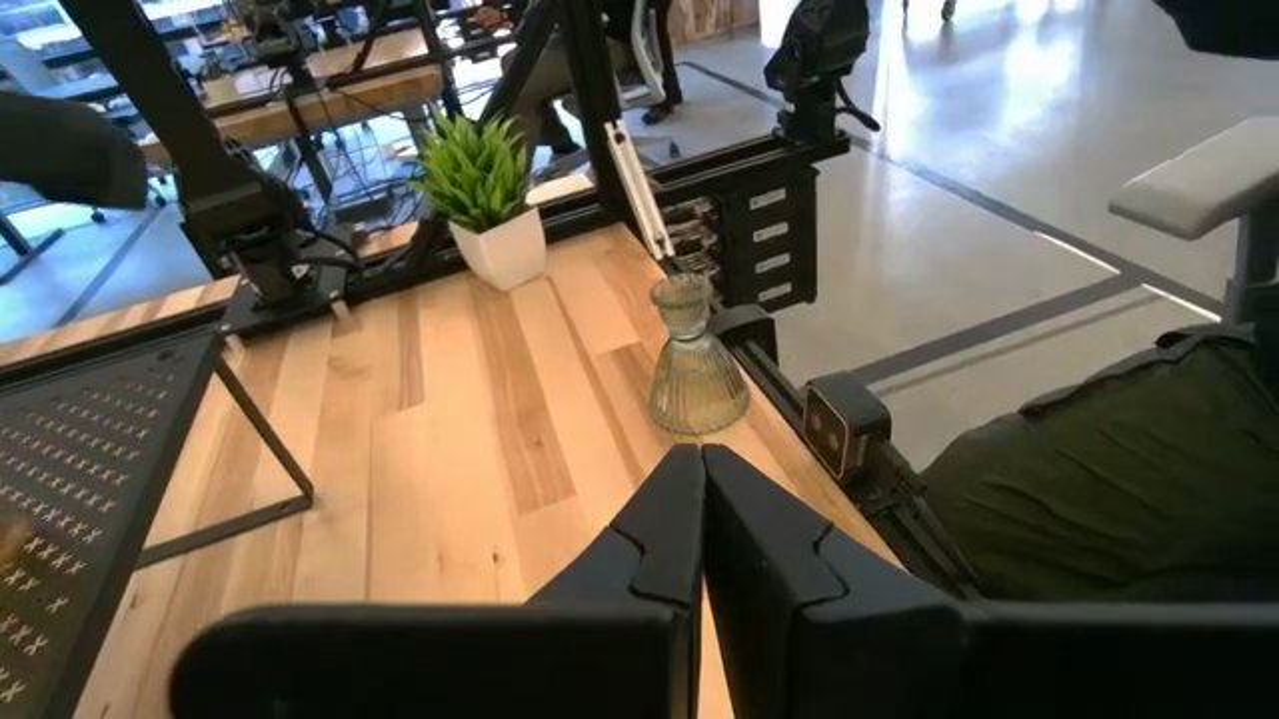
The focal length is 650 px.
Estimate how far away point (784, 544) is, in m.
0.070
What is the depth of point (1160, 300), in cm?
202.8
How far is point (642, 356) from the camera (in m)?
0.565
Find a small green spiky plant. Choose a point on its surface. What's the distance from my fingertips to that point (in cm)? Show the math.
Where the fingertips would meet: at (704, 480), depth ≈ 11.0 cm
Small green spiky plant: at (472, 182), depth ≈ 63.4 cm
Ahead = object depth - fingertip depth = 63.4 - 11.0 = 52.4 cm
Right of the fingertips ≈ -17.8 cm
Down from the fingertips ≈ -20.0 cm
Straight-line distance = √(ahead² + right² + down²) = √(52.4² + (-17.8)² + (-20.0)²) = 58.8 cm
